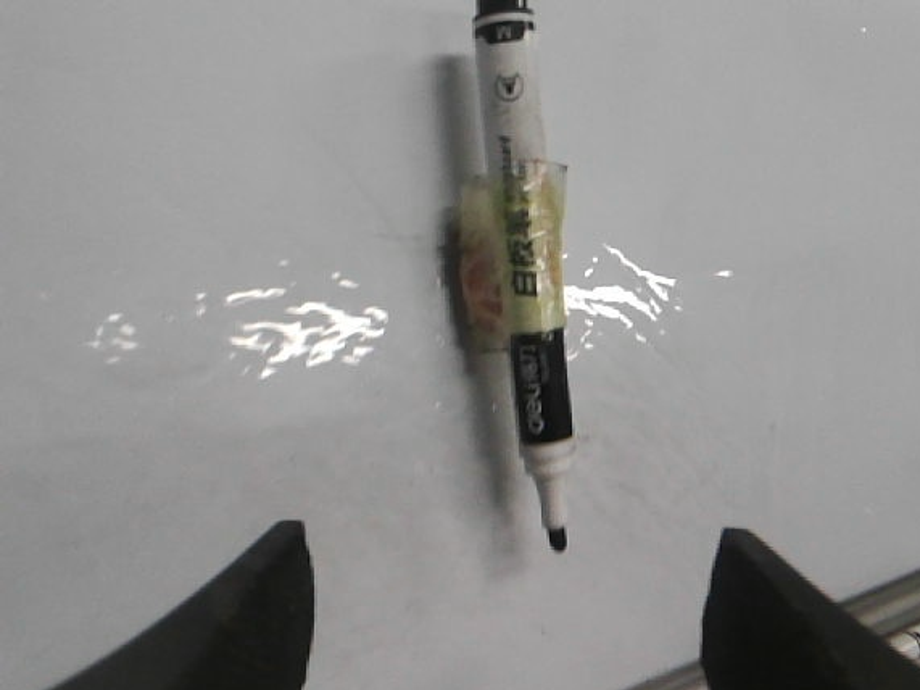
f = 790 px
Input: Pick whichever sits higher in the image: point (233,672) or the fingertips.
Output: The fingertips.
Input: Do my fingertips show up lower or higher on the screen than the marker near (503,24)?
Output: Lower.
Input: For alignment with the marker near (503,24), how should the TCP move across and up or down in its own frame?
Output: 0.1 centimetres to the left, 7.8 centimetres up.
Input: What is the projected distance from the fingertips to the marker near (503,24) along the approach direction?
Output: About 10.0 centimetres.
